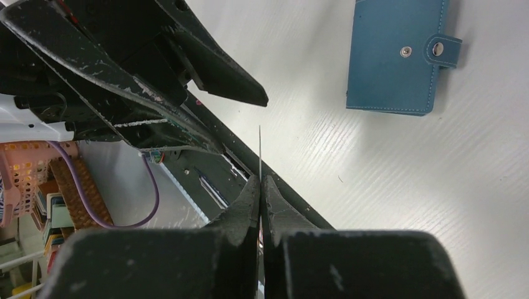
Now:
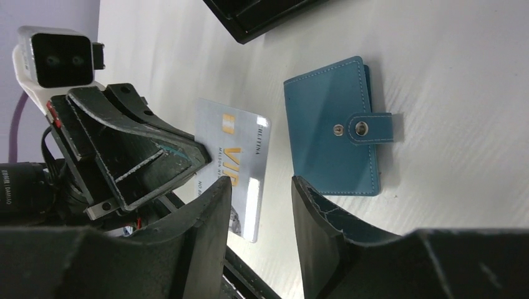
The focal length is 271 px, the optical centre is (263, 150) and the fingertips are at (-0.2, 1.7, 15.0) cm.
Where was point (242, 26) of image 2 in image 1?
out of view
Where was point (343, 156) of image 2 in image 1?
[405, 76]
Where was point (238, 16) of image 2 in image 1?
out of view
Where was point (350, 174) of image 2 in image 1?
[410, 92]
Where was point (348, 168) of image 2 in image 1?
[407, 87]
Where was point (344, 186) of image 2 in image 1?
[399, 103]
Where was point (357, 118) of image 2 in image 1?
[437, 39]
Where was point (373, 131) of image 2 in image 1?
[446, 54]
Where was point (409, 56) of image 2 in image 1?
out of view
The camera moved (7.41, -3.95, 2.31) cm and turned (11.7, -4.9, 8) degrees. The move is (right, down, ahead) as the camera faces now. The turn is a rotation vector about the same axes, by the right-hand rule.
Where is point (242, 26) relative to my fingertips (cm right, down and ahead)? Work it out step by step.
Match in image 1: out of view, so can't triangulate
Estimated depth: about 24.3 cm
Right of the camera = (x - centre x) * depth / focal length = (242 - 263) * 24.3 / 271 = -1.9 cm
Down from the camera = (y - centre y) * depth / focal length = (26 - 150) * 24.3 / 271 = -11.1 cm
Offset = (right, down, depth) - fingertips = (-1.9, -11.1, 24.3) - (-0.2, 1.7, 15.0) = (-1.7, -12.8, 9.3) cm
Would closing now pinch that exact spot? no
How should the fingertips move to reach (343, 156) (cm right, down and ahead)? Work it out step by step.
Match in image 1: (405, 76)
Lens distortion: small
With the camera's turn undone = (405, 76) rotated by (-11.7, 4.9, -8) degrees = (421, 110)
Shift in x = 421 - 343 = 78 px
Pixels from centre = 421 - 263 = 158 px
Depth = (focal length * move right - pixels from centre * move ahead) / shift = (271 * 7.41 - 158 * 2.31) / 78 = (2008.11 - 364.98) / 78 = 1643.13 / 78 = 21.1 cm
Right of the camera = (x - centre x) * depth / focal length = (343 - 263) * 21.1 / 271 = 6.2 cm
Down from the camera = (y - centre y) * depth / focal length = (156 - 150) * 21.1 / 271 = 0.5 cm
Offset = (right, down, depth) - fingertips = (6.2, 0.5, 21.1) - (-0.2, 1.7, 15.0) = (6.4, -1.2, 6.1) cm
Would closing now pinch that exact spot? no
